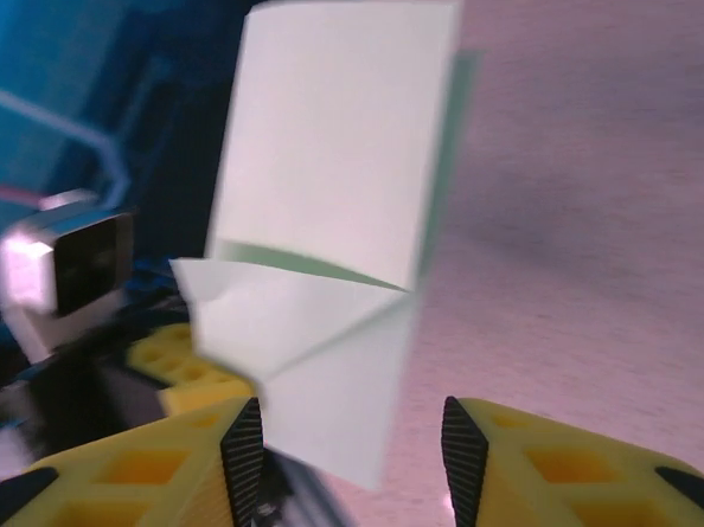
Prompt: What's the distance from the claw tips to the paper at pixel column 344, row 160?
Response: 9.9 cm

